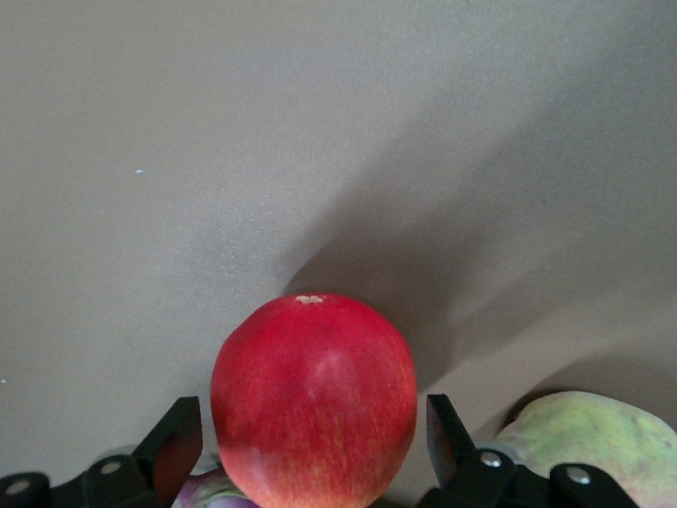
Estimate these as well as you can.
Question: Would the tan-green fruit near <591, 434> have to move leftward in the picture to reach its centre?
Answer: Yes

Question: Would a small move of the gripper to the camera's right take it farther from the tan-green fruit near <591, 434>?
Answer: No

